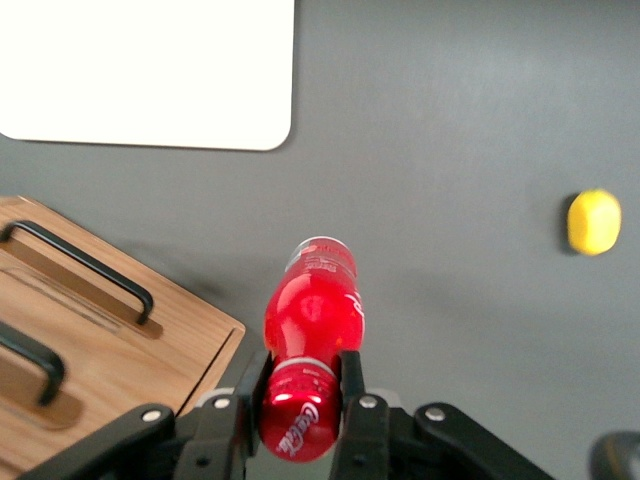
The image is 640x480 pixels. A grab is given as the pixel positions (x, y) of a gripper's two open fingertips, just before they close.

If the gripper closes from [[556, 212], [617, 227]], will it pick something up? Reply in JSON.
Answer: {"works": true}

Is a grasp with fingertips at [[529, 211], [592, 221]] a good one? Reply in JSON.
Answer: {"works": false, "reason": "finger_hits_object"}

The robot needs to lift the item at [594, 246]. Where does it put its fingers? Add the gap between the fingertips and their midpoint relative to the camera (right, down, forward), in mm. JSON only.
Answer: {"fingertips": [[582, 255], [594, 186]], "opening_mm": 90, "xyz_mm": [343, -24, 496]}

